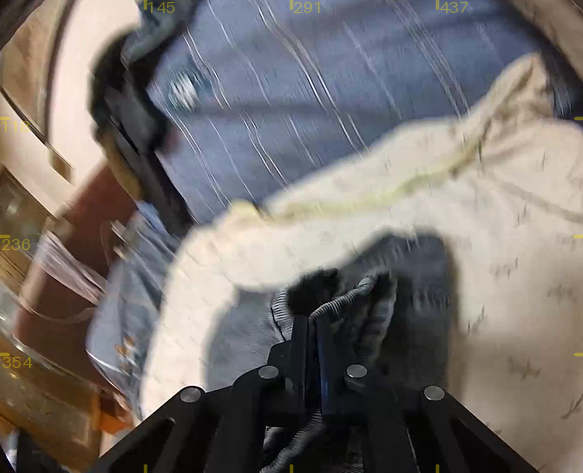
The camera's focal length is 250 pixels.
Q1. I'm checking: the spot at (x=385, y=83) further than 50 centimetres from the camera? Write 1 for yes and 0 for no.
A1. 0

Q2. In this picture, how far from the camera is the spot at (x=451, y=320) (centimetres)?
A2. around 13.9 centimetres

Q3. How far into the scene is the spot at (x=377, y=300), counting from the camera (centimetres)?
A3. around 15.5 centimetres

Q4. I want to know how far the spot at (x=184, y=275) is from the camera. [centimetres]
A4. around 56.9 centimetres

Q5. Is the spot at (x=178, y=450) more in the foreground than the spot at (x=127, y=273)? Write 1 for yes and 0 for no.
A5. 1

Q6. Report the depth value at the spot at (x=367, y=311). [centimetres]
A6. around 15.0 centimetres

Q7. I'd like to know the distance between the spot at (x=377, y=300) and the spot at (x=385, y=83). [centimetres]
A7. around 26.2 centimetres

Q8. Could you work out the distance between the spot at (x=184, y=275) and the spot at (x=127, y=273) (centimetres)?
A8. around 27.2 centimetres

